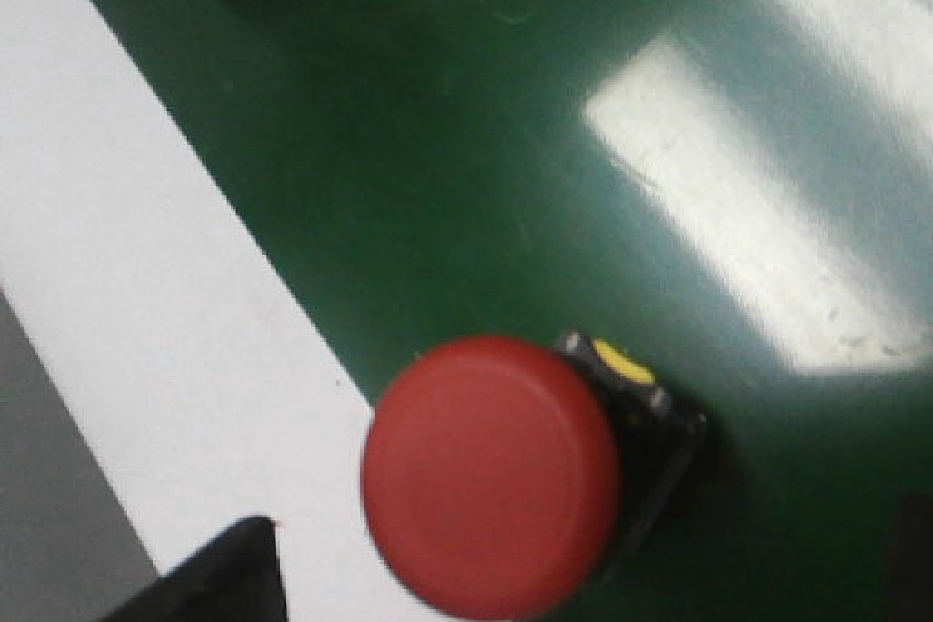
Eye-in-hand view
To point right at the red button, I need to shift 1.4 centimeters left and 1.4 centimeters up.
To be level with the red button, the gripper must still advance 0.7 centimeters.
